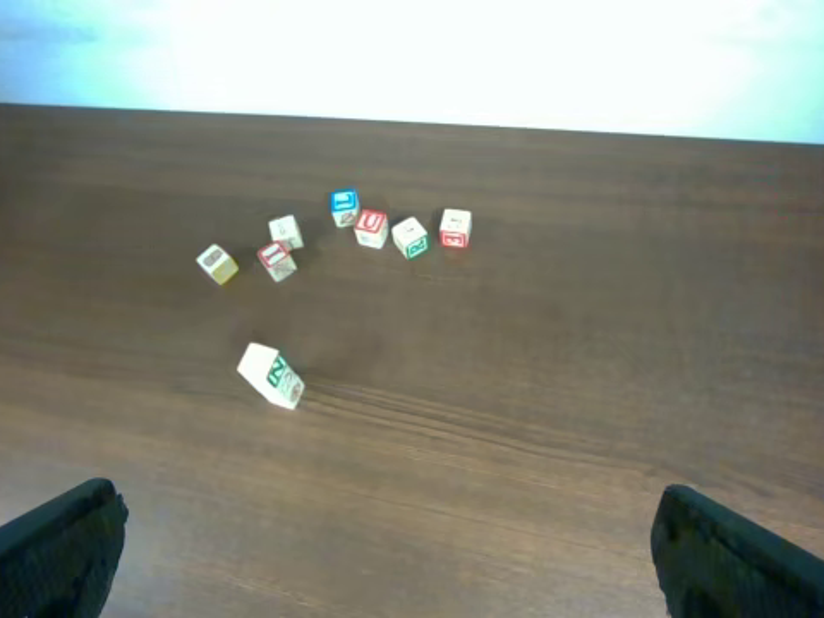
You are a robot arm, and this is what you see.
- Along the approach direction, how far must the gripper still advance to reach the block at pixel [265, 369], in inches?
= 14.4
- What side-to-side motion aligns the claw with the block at pixel [265, 369], in inches?
= left by 4.4
